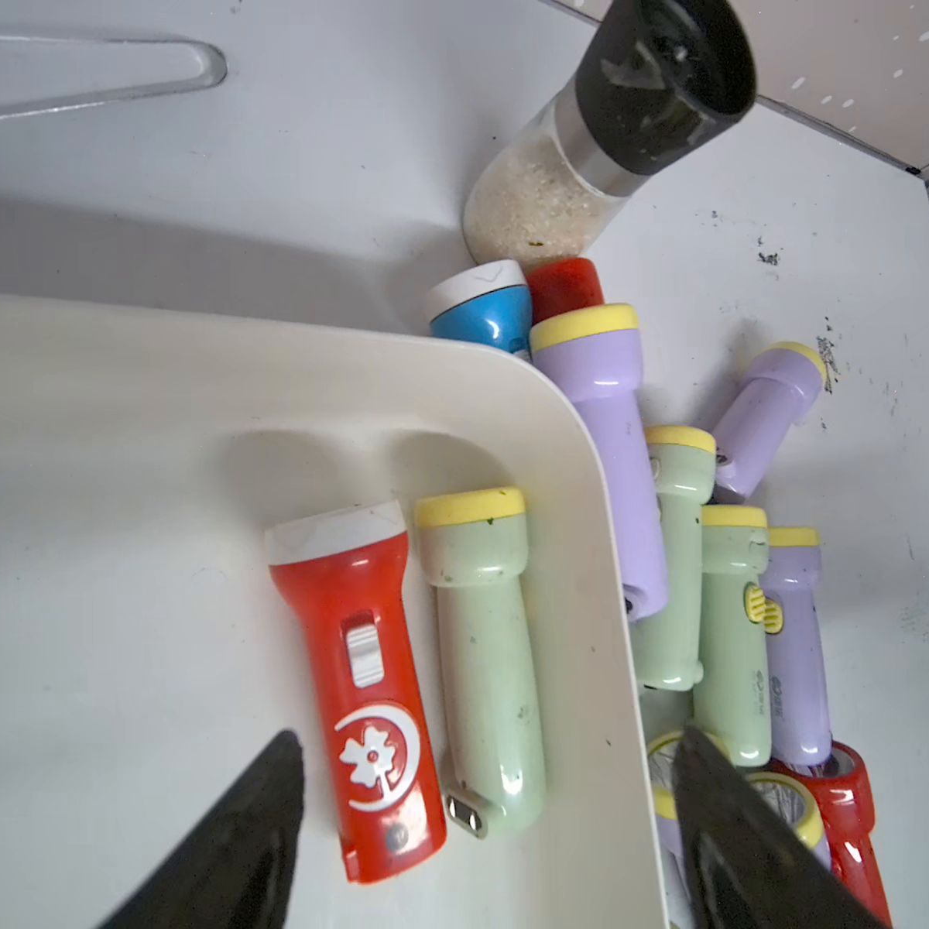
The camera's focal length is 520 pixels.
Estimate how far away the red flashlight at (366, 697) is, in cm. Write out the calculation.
True span ≈ 11.3 cm
Opposite edges: (331, 512), (400, 871)
Span in pixels = √((400 - 331)² + (871 - 512)²) = 366 px
Depth = focal length × true span / span in pixels = 520 × 11.3 / 366 = 16.1 cm
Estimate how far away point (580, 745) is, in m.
0.196
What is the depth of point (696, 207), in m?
0.379
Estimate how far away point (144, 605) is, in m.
0.177
